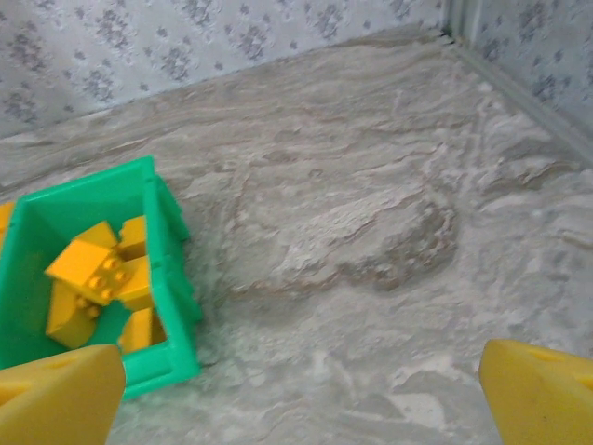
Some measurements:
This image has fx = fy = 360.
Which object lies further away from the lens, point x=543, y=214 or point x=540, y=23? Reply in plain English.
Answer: Looks like point x=540, y=23.
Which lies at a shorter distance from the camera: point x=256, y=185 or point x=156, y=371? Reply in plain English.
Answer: Point x=156, y=371, by the look of it.
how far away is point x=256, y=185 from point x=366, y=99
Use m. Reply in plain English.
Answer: Around 0.185m.
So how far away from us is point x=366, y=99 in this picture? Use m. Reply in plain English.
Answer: About 0.450m.
